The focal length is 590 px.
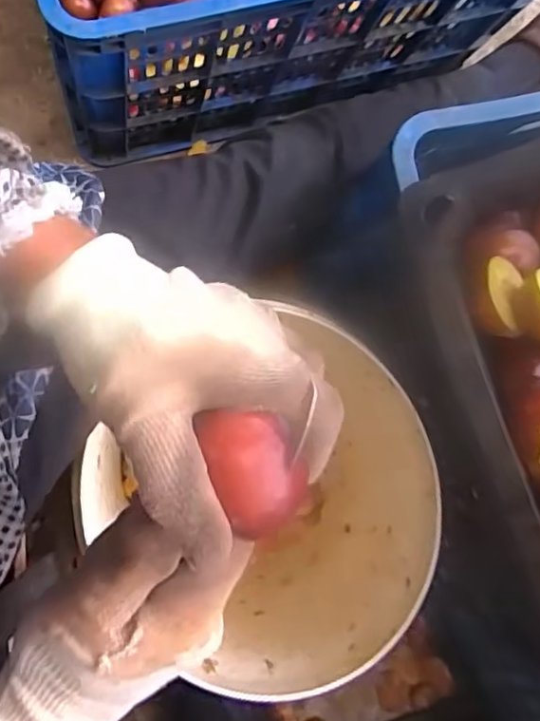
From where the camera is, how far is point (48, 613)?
26.2cm

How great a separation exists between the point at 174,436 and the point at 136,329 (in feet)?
0.135

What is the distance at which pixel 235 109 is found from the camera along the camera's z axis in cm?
64.1

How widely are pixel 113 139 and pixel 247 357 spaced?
1.724ft

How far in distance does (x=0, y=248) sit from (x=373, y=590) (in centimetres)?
40.8

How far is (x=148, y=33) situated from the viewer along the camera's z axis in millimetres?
414

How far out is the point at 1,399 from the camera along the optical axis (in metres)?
0.361

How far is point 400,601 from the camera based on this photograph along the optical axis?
49.4 centimetres

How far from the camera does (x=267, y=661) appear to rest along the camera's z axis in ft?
1.644

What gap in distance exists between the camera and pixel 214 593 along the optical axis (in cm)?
27.2

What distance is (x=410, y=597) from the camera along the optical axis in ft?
1.609

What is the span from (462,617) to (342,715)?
182 millimetres

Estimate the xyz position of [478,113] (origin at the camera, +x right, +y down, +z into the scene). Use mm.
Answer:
(160, -195, 464)

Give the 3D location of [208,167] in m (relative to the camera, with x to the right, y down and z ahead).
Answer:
(-0.049, -0.154, 0.448)

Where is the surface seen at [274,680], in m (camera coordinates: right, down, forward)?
(-0.006, 0.205, 0.477)

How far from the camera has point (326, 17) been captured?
523 mm
